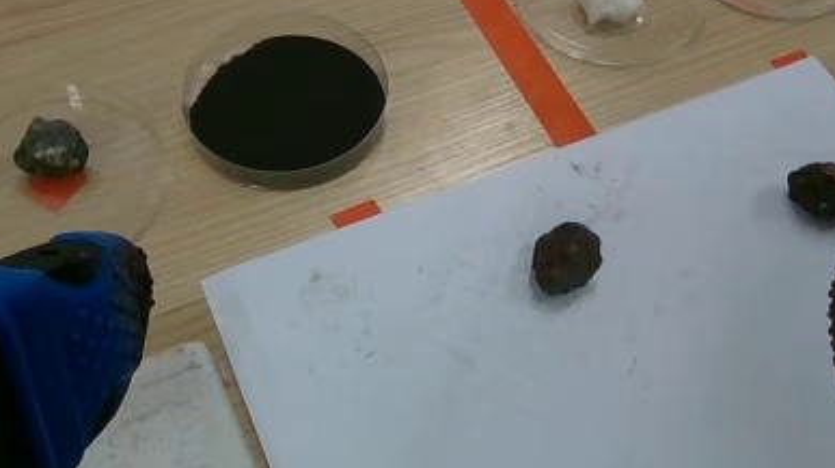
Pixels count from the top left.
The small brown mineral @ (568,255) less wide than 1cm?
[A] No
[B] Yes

A

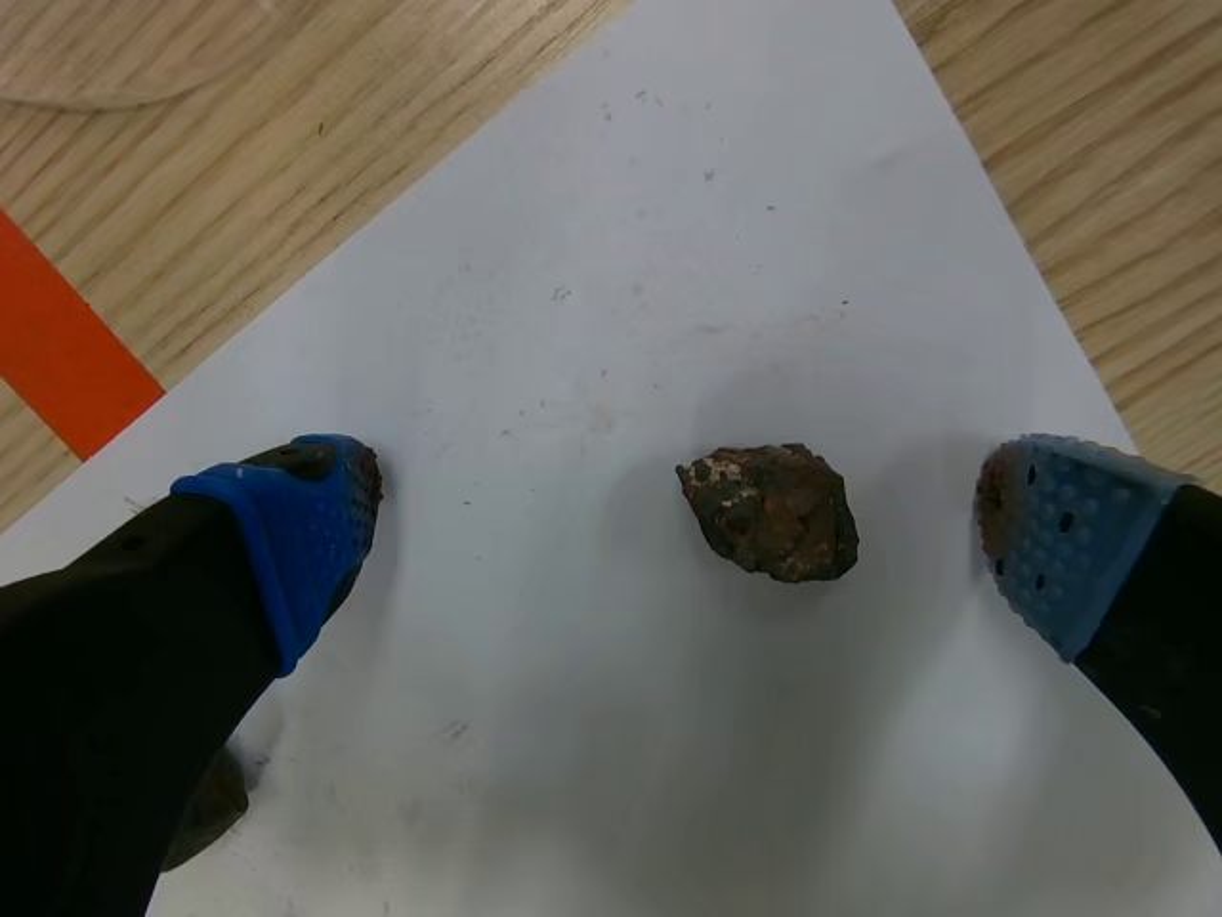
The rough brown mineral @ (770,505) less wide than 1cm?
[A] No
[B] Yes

A

